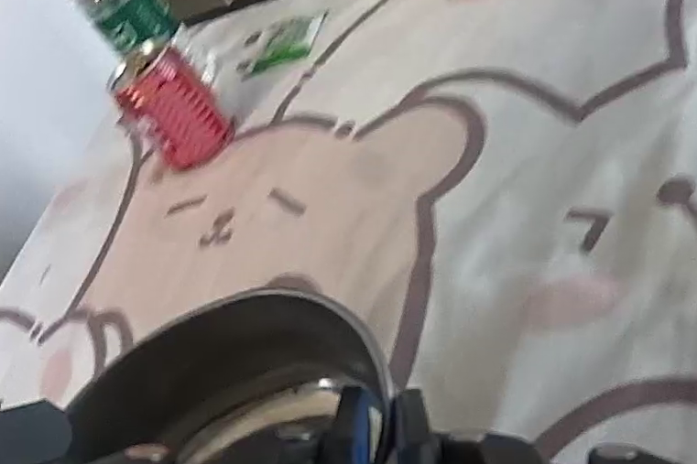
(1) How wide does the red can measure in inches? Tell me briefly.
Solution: Around 2.0 in, I'd say.
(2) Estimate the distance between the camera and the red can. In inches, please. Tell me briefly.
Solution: Close to 18.7 in.
